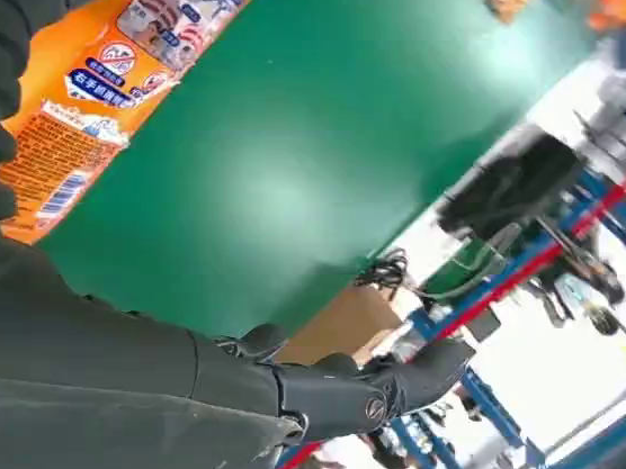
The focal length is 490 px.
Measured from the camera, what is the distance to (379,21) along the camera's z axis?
40.3 cm

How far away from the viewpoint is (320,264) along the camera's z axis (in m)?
0.79

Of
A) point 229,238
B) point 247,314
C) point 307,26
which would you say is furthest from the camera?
point 247,314

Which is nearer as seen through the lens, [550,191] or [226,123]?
[226,123]

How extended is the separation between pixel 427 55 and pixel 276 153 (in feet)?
0.60

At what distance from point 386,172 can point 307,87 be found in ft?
0.88

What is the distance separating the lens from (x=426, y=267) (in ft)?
4.07

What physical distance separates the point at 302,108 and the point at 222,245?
0.19 metres

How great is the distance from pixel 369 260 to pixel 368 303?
8.3 cm

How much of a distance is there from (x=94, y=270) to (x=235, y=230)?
0.500 ft

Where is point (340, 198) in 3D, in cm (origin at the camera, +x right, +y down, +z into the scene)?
(3.7, -4.6, 63.3)

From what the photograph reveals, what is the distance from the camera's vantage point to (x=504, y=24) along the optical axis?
1.718 feet

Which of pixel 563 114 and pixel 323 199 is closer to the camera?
pixel 323 199

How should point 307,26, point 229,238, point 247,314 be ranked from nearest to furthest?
point 307,26, point 229,238, point 247,314

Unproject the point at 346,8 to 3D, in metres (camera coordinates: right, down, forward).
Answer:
(0.026, -0.171, 0.368)

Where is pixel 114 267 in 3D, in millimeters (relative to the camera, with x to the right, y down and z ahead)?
(-179, 30, 454)

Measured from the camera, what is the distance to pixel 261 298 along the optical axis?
2.464 ft

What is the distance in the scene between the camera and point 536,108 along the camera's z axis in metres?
0.83

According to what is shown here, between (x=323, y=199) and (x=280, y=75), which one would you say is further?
(x=323, y=199)

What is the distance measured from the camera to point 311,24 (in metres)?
0.36

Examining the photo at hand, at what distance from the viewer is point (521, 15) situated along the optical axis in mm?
531

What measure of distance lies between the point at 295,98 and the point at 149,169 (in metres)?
0.13

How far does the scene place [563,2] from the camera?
567 millimetres
